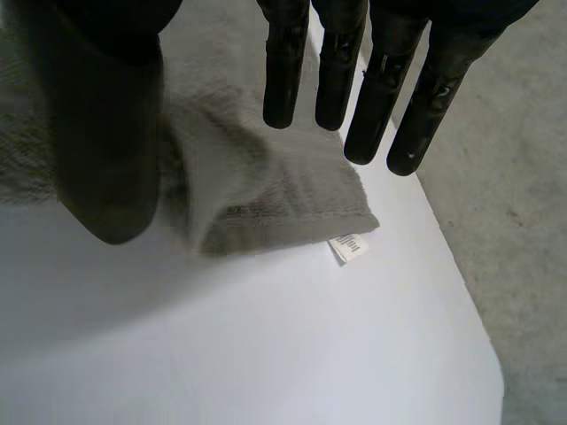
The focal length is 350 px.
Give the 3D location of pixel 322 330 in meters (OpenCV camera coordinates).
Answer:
(0.029, 0.082, 0.235)

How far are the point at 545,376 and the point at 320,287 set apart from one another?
513mm

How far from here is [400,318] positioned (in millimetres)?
330

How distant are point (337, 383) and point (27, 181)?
0.678 ft

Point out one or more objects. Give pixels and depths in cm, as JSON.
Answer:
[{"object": "small white label", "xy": [348, 248], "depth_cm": 30.5}]

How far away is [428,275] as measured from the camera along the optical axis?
445 mm

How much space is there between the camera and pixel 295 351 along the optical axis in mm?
208

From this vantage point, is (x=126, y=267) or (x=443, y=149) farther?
(x=443, y=149)

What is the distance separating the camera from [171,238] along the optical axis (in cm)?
17.1

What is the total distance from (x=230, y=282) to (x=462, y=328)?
1.341ft

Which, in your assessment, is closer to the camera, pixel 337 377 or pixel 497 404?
pixel 337 377

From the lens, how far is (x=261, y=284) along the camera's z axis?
208mm

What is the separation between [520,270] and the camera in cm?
53.8

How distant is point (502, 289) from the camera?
0.554 meters

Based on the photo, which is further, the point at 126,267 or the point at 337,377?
the point at 337,377

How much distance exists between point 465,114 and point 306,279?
1.549 ft

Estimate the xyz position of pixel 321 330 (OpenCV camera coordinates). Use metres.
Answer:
(0.027, 0.081, 0.233)

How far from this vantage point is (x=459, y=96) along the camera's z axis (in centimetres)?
56.4
